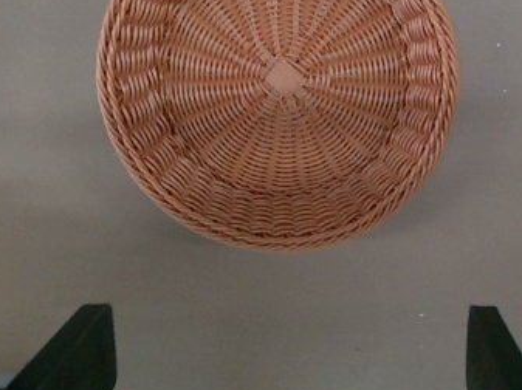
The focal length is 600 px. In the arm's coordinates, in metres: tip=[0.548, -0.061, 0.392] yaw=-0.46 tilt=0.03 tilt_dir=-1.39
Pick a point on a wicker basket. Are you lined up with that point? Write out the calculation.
Wicker basket: at (278, 71)
Where the gripper would land: (316, 101)
Offset right in the image ~ -0.033 m
Offset up in the image ~ 0.027 m
Image right, in the arm's axes = (cos(yaw), sin(yaw)) = (cos(-0.46), sin(-0.46)) = (0.896, -0.444)
Image up, in the arm's axes = (-sin(yaw), cos(yaw)) = (0.444, 0.896)
Move = offset right * image right + offset up * image up = -0.033 * (0.896, -0.444) + 0.027 * (0.444, 0.896) = (-0.018, 0.039) m
New position = tip + move = (0.548, -0.061) + (-0.018, 0.039) = (0.530, -0.022) m
Distance to move = sqrt((-0.018)**2 + 0.039**2) = 0.043 m
Lined up (within 0.02 m)? 0.043 >= 0.02, so no
